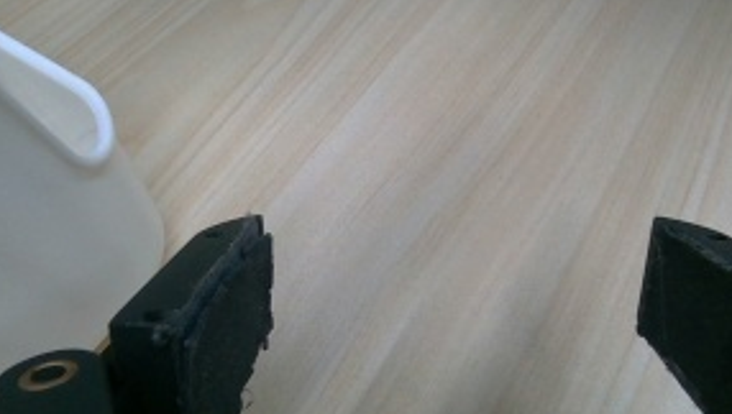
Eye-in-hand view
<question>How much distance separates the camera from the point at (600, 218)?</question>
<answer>15.5 cm.</answer>
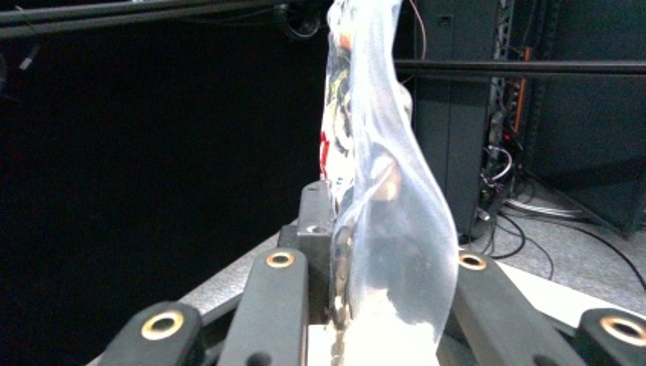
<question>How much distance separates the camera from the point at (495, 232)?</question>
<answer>145.8 cm.</answer>
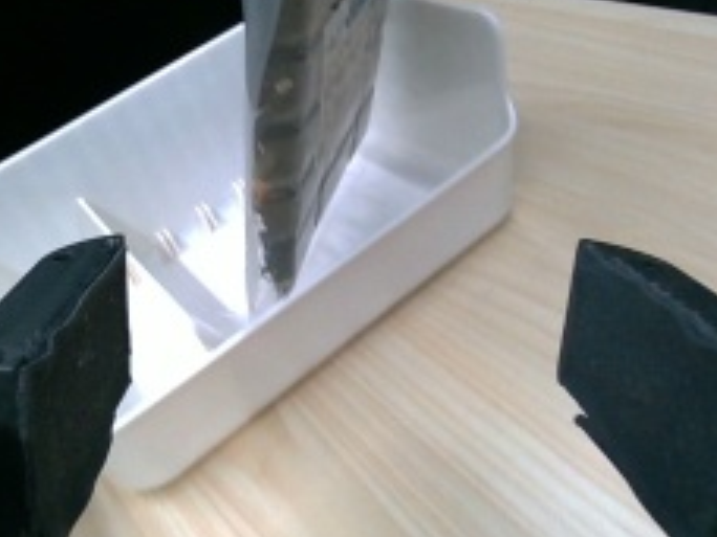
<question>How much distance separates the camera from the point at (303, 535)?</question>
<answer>23.7 cm.</answer>
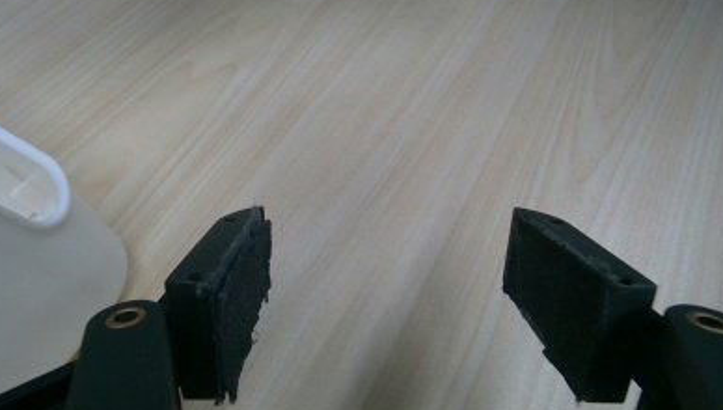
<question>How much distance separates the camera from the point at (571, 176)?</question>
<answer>17.1 cm.</answer>
